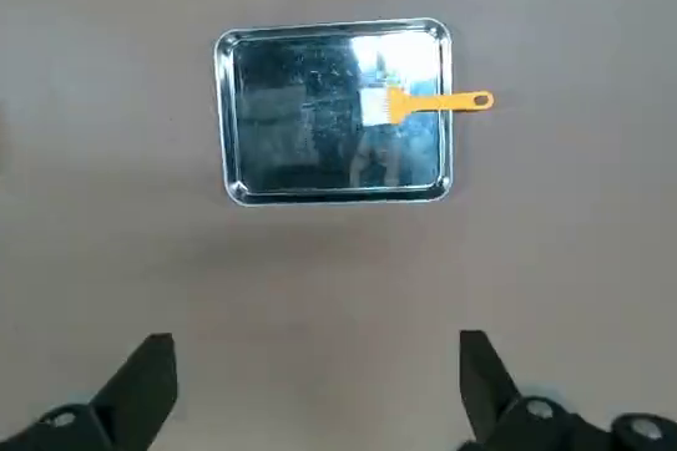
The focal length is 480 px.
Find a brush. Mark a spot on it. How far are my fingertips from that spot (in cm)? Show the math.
Where the fingertips would meet: at (321, 334), depth ≈ 15.6 cm
Brush: at (387, 104), depth ≈ 55.6 cm
Forward = object depth - fingertip depth = 55.6 - 15.6 = 40.0 cm
Right of the fingertips ≈ 5.3 cm
Down from the fingertips ≈ -12.5 cm
Distance = √(forward² + right² + down²) = √(40.0² + 5.3² + (-12.5)²) = 42.2 cm
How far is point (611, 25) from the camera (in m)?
0.53
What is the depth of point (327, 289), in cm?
60.1
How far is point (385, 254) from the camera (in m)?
0.59
